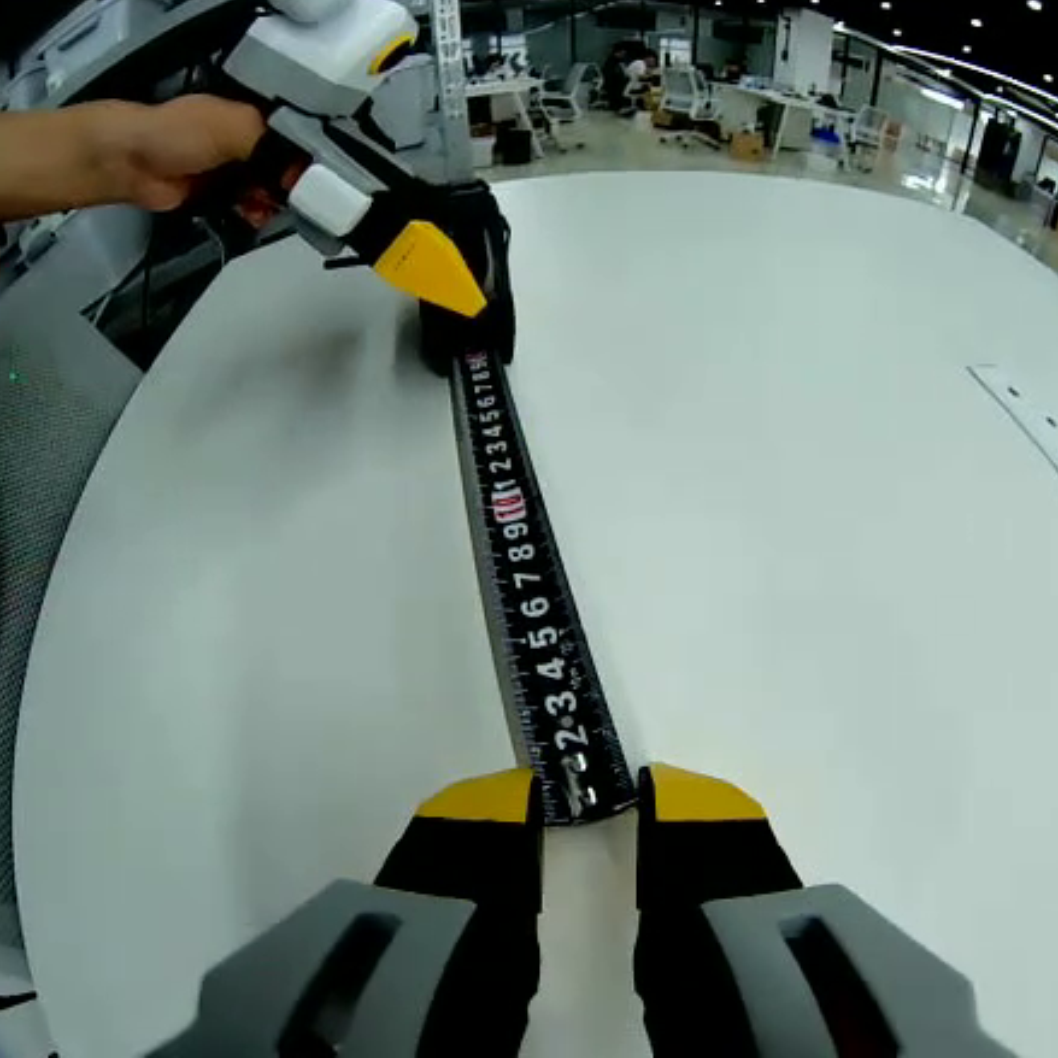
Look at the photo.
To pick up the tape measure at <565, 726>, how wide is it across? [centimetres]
2.6

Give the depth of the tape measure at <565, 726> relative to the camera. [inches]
4.5

